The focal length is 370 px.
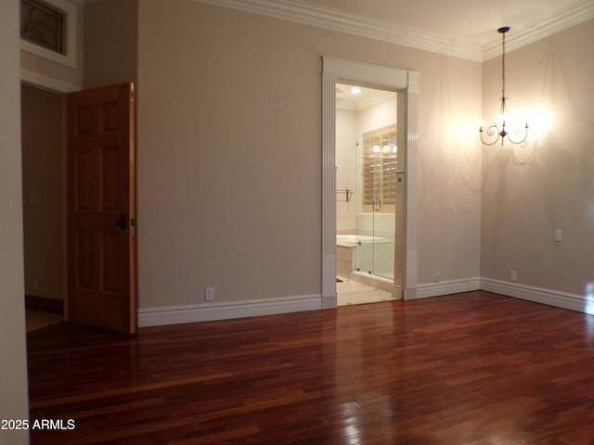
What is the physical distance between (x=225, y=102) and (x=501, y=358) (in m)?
3.24

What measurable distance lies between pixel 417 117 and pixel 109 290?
389cm

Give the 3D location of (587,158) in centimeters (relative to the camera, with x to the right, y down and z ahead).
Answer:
(304, -67, 387)

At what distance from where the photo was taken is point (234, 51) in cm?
365

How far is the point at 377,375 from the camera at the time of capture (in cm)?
245

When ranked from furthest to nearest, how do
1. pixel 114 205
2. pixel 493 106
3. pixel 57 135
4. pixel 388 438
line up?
pixel 493 106 → pixel 57 135 → pixel 114 205 → pixel 388 438

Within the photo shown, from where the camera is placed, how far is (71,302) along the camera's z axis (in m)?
3.54

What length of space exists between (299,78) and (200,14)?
111 centimetres

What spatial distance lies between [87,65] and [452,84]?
4.20 metres

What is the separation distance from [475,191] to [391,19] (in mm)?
2448

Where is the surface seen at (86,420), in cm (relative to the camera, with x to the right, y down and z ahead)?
(-107, 101, 190)

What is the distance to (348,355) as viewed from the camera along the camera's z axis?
279 cm

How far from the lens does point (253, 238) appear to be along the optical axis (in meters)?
3.77

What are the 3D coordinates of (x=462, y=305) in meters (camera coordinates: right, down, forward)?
(1.91, 0.96, 4.29)

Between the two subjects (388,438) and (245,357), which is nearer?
(388,438)

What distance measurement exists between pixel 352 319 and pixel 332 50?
2.90 meters

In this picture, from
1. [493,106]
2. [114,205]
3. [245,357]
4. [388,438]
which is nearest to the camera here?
[388,438]

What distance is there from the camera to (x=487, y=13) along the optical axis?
13.1 ft

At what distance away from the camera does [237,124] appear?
3684 millimetres

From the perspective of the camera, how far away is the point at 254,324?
3.54 metres

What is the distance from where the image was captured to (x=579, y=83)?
3922 millimetres

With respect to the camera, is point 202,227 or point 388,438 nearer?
point 388,438
